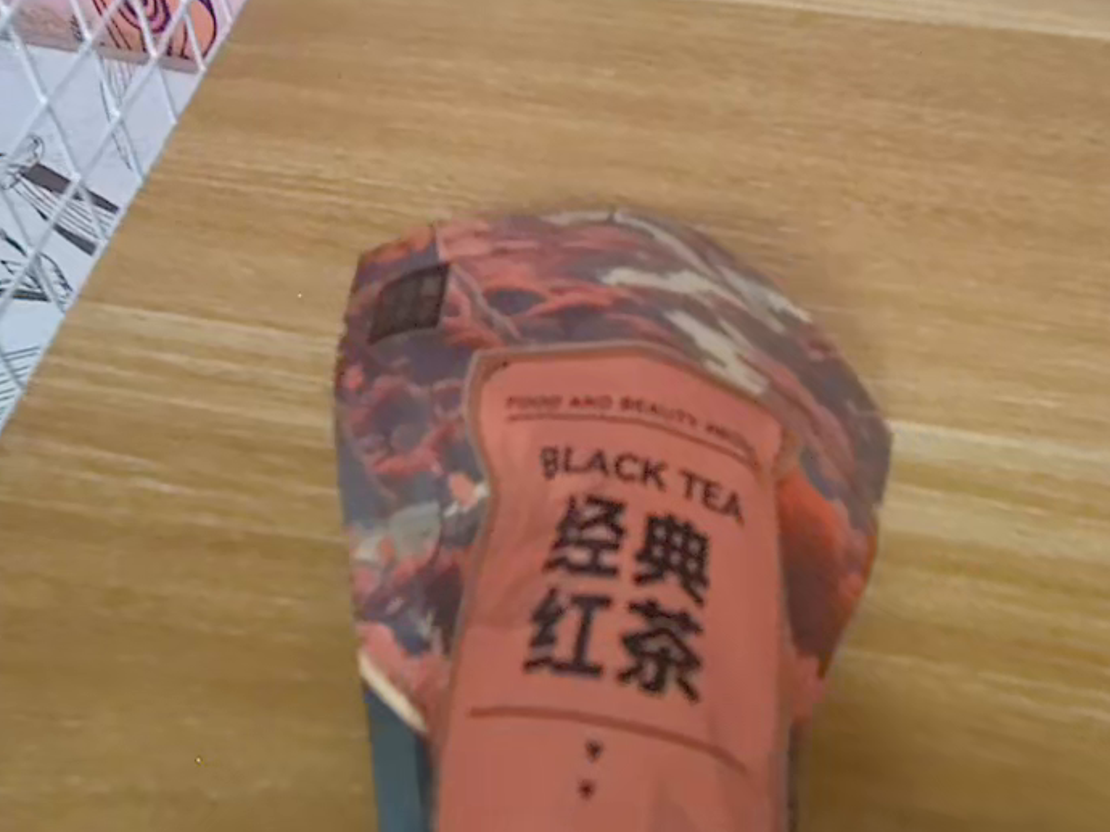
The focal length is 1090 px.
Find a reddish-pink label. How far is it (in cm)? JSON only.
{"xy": [612, 766], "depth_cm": 7.8}
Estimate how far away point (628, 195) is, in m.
0.16
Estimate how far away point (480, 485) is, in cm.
9.6
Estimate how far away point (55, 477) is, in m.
0.13
